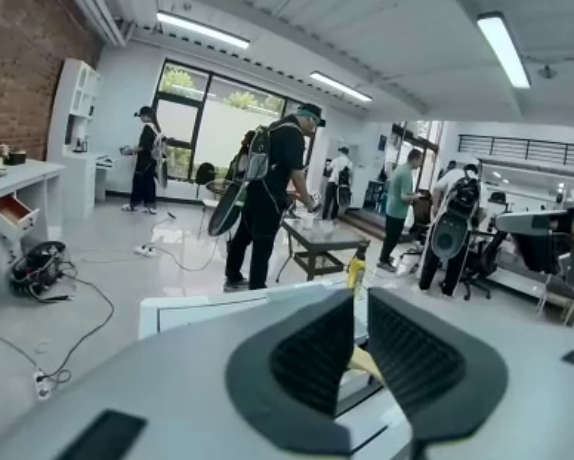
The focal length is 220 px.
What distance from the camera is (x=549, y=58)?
2.440 feet

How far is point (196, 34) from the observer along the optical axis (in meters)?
2.809

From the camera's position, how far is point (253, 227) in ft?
5.657

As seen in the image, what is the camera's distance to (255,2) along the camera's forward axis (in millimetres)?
1767

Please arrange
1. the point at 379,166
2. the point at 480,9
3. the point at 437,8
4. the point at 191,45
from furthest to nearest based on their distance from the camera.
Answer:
the point at 379,166 → the point at 191,45 → the point at 437,8 → the point at 480,9

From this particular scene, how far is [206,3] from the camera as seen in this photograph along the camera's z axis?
169.7 cm

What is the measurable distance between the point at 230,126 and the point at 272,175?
3.235 meters

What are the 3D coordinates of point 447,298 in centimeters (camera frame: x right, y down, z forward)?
(167.8, 84.0, 203.8)

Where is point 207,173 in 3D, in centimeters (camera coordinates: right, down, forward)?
(-146.5, -96.7, 407.7)

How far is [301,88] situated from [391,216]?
3355mm

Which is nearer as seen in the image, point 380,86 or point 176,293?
point 176,293

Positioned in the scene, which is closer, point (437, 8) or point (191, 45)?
point (437, 8)

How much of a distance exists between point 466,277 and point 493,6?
2970mm

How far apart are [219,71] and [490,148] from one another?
6.295 metres

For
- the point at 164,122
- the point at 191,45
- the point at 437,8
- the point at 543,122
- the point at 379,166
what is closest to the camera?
the point at 437,8

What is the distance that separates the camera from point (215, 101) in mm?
3912

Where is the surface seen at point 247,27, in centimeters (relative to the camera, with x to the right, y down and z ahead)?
(-73.2, -264.2, 235.0)

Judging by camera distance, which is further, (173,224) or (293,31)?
(173,224)

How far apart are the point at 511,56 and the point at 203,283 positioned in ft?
10.980

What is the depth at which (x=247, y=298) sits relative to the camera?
28.23 inches

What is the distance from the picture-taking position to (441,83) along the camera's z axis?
224.7cm

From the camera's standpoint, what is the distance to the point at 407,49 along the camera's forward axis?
1807 millimetres

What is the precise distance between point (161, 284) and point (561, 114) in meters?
5.186
